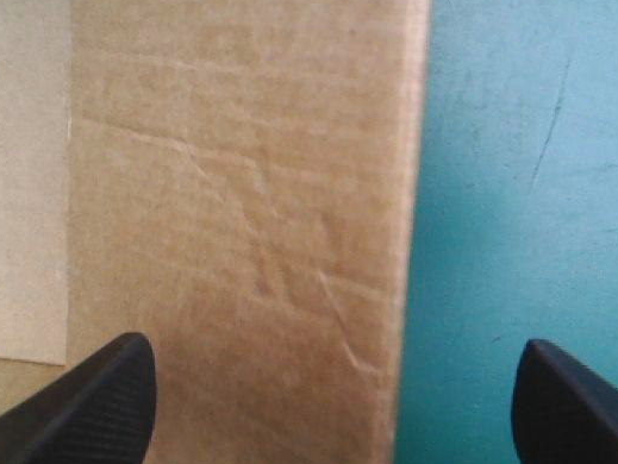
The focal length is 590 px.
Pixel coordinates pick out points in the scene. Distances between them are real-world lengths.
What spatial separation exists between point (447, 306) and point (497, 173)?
0.050 m

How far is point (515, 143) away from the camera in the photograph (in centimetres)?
19.4

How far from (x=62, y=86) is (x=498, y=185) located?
0.155 metres

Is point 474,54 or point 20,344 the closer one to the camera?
point 474,54

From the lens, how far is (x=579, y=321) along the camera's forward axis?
0.203m

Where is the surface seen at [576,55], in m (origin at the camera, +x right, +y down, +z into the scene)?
(0.086, -0.057, 0.186)

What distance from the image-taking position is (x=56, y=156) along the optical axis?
0.706ft

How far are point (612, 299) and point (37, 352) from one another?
21.2 cm

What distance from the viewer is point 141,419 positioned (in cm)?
11.6

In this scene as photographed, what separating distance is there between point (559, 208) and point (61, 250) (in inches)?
7.01

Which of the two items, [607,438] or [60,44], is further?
[60,44]

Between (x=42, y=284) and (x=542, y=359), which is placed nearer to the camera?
(x=542, y=359)

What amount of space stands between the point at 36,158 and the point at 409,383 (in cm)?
15.8

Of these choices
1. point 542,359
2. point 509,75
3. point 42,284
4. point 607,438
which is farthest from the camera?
point 42,284

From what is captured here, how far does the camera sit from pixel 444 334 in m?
0.211

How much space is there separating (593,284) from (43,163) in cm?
19.8

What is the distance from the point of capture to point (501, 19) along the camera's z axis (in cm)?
18.7

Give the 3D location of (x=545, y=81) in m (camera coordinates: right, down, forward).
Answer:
(0.077, -0.049, 0.189)

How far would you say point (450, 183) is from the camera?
0.655 feet

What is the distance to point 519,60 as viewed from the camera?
0.189 meters

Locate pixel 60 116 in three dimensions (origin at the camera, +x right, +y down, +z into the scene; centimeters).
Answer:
(-8.8, -4.1, 21.2)

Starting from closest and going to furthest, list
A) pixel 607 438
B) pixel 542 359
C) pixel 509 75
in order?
pixel 607 438 < pixel 542 359 < pixel 509 75

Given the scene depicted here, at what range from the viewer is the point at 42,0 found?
0.206 metres
